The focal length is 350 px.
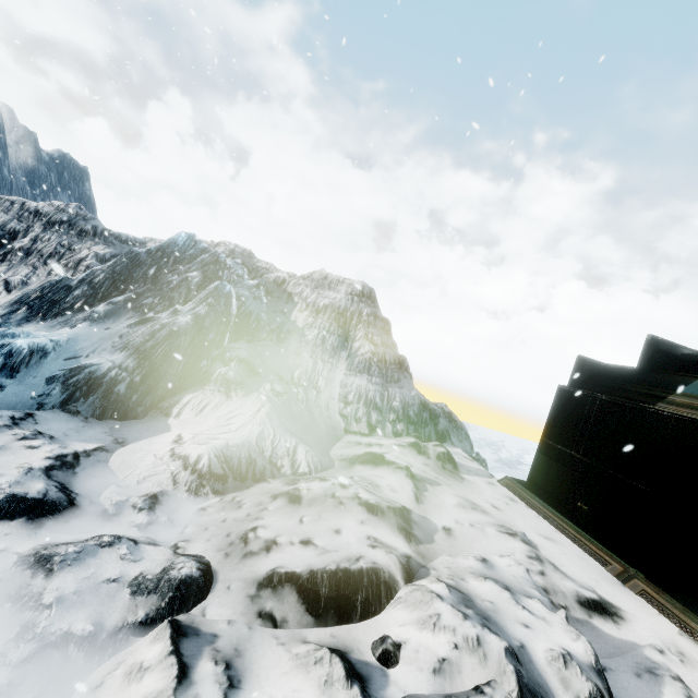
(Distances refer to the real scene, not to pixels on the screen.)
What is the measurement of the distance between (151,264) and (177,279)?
3.43ft

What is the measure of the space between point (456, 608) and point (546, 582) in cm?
220

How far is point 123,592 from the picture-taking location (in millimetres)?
3717

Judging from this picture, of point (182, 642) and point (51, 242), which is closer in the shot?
point (182, 642)

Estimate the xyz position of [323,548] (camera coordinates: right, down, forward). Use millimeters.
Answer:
(-326, 2535, 4445)

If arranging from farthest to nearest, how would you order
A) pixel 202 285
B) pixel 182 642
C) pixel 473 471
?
pixel 202 285 → pixel 473 471 → pixel 182 642

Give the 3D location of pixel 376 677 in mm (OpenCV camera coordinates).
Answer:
(239, 2825, 2998)

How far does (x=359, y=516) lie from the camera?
17.0 ft

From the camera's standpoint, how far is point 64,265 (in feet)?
42.2

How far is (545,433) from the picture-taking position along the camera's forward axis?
9102 millimetres

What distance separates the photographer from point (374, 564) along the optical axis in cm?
409

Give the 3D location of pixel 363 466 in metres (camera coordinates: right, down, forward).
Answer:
(0.32, 2.52, 7.49)

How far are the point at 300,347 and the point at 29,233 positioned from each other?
1146cm

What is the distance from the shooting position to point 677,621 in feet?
15.8

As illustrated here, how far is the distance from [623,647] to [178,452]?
23.1 ft

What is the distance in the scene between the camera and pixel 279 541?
4574 millimetres

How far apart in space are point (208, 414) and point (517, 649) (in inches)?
280

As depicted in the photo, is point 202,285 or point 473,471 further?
point 202,285

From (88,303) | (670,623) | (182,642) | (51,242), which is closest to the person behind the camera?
(182,642)

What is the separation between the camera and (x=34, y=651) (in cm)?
306

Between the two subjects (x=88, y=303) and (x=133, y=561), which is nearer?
(x=133, y=561)

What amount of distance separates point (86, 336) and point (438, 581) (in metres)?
9.54

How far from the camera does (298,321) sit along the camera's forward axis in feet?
42.1
